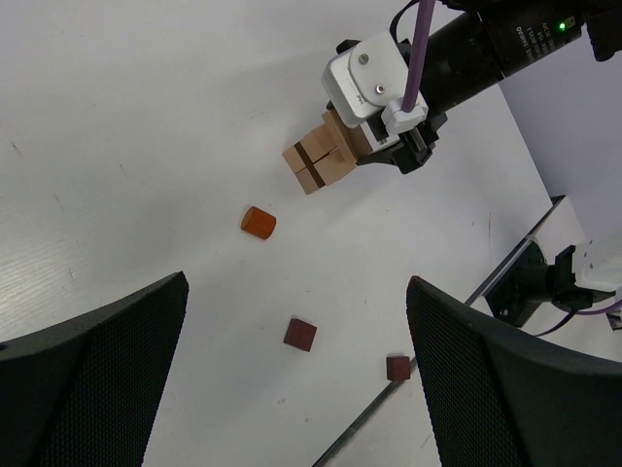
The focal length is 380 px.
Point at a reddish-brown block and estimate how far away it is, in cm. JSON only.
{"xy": [398, 365], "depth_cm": 50.1}
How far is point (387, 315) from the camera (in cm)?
52.0
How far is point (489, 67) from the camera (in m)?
0.266
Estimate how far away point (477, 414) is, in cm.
8.4
